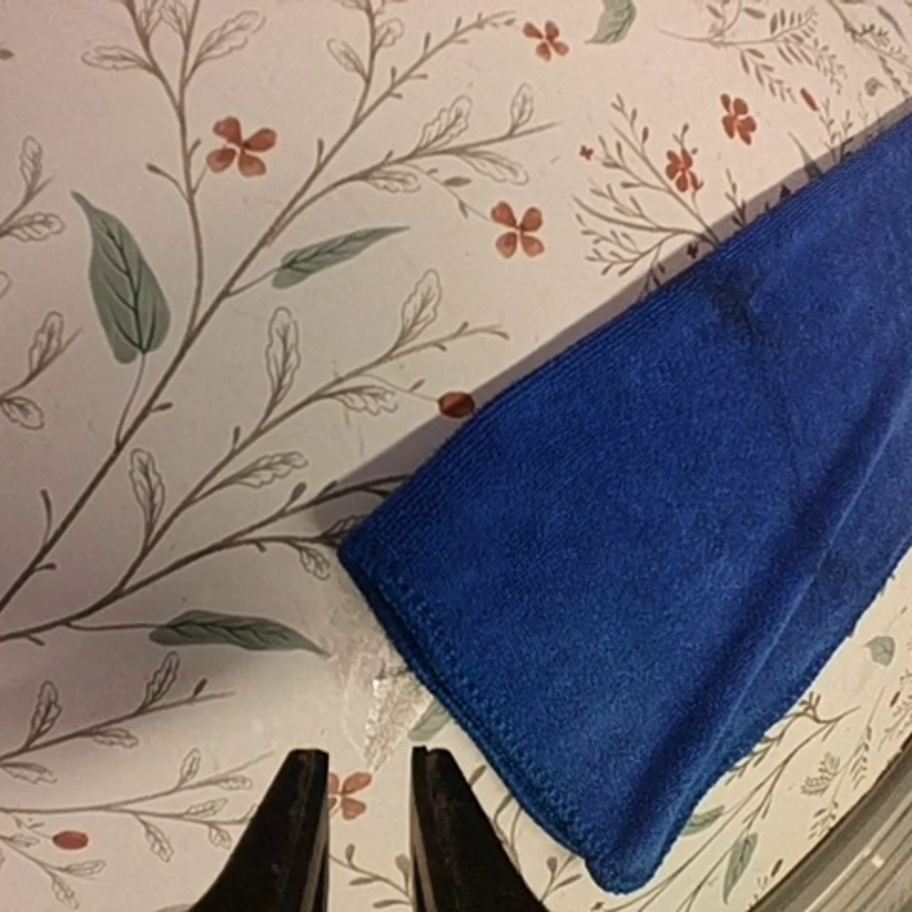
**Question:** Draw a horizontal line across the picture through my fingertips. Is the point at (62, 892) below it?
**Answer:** Yes.

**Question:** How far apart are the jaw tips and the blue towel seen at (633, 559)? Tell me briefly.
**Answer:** Looks like 3 inches.

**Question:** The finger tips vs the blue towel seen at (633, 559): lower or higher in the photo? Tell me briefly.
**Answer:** In the photo, the finger tips appear lower than the blue towel seen at (633, 559).

